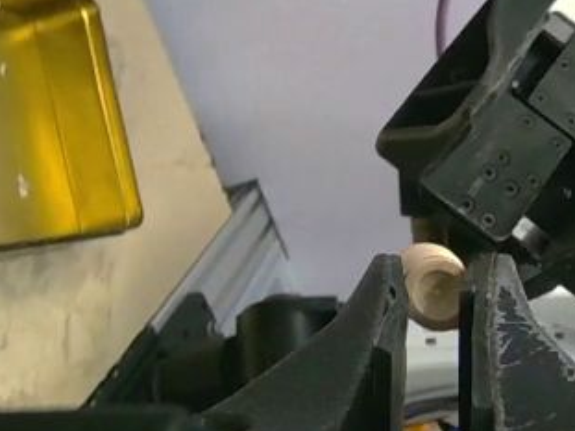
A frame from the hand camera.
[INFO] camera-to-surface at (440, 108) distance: 27.6 cm
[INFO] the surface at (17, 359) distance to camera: 54.6 cm
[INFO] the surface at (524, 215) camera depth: 29.3 cm
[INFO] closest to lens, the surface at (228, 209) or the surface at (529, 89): the surface at (529, 89)
